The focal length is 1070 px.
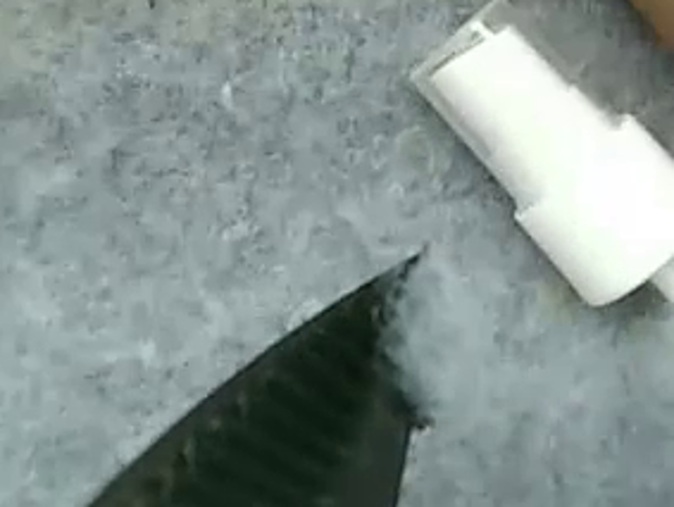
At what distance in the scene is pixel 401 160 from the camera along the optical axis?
0.157 meters

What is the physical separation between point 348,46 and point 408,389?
0.057 m

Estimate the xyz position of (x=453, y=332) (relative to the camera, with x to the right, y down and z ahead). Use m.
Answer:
(0.017, 0.012, 0.160)

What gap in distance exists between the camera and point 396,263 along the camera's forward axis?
0.520 ft

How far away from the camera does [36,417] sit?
158 millimetres

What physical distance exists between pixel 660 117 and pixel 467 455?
58 mm

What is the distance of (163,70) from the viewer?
154 millimetres

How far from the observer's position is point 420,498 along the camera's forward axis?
0.532ft

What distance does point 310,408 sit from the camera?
11.0 cm

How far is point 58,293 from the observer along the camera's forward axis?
15.6 cm

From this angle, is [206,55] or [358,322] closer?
[358,322]

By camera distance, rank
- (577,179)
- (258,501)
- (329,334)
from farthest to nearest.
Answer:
1. (577,179)
2. (329,334)
3. (258,501)

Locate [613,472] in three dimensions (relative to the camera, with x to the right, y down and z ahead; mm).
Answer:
(42, 33, 163)

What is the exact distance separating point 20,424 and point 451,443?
59 millimetres

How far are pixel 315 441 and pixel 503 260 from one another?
0.062 meters

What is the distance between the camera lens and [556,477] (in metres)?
0.163

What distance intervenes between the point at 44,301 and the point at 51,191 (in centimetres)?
1.5

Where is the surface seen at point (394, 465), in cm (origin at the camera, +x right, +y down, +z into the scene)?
(0.6, 2.3, 12.1)

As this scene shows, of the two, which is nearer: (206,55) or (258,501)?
(258,501)

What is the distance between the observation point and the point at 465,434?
0.530 ft

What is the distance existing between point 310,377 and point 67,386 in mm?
55

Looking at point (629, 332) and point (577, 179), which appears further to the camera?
point (629, 332)

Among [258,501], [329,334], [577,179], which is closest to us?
[258,501]
